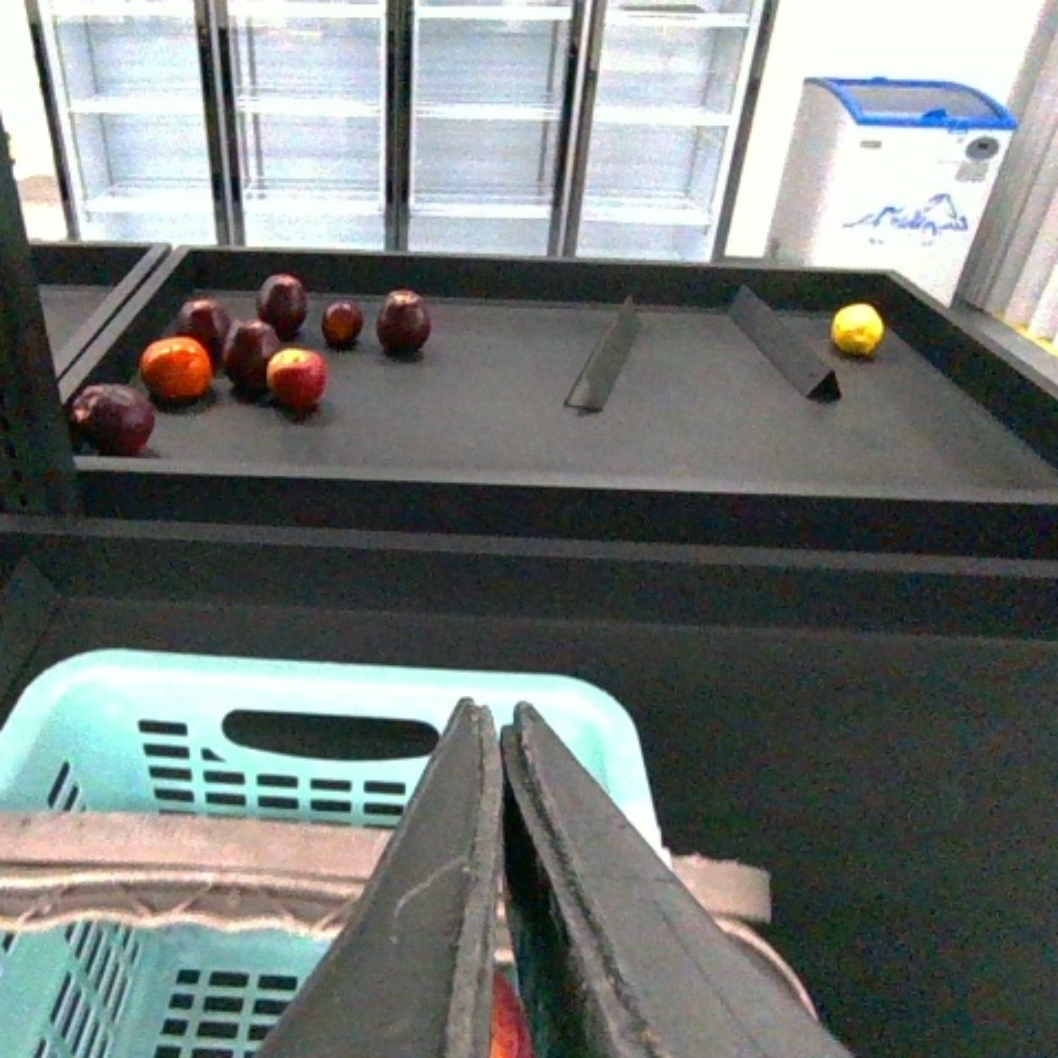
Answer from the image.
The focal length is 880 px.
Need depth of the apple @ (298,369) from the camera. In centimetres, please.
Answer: 108.7
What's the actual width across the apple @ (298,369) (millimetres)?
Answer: 71
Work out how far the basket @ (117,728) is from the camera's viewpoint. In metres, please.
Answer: 0.424
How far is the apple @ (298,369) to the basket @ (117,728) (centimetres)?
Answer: 72.7
